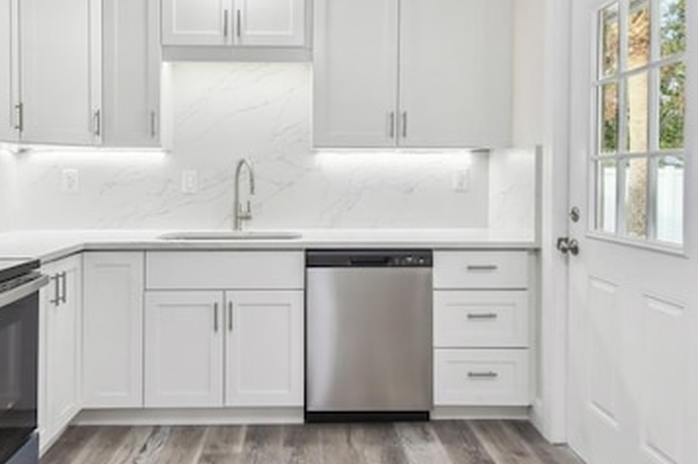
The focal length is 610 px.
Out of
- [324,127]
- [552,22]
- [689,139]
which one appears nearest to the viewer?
[689,139]

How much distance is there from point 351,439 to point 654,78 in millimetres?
1901

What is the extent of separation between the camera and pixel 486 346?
3032 millimetres

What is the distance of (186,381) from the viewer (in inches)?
115

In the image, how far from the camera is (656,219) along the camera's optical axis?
6.81ft

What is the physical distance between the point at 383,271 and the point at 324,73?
3.52 ft

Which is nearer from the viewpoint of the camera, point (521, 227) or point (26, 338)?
point (26, 338)

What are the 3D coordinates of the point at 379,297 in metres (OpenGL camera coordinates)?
(0.13, -0.30, -2.96)

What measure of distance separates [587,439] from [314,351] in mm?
1187

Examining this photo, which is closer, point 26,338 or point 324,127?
point 26,338

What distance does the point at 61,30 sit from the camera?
284 centimetres

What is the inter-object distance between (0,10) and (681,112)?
2.67 meters

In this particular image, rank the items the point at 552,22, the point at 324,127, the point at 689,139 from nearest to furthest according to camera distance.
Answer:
the point at 689,139 → the point at 552,22 → the point at 324,127

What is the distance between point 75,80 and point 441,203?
208 cm

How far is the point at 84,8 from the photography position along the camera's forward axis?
9.61ft

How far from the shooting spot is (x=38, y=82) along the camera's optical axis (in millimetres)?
2763

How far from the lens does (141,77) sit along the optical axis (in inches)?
121

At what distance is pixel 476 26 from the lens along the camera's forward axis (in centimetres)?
319

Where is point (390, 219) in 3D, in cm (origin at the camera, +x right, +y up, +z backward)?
(23, 8, -357)

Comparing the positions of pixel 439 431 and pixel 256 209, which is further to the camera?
pixel 256 209

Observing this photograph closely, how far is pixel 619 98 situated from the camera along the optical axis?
228cm

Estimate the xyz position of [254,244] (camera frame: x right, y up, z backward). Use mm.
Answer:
(-452, -54, -2892)

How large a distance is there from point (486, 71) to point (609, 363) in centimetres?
157
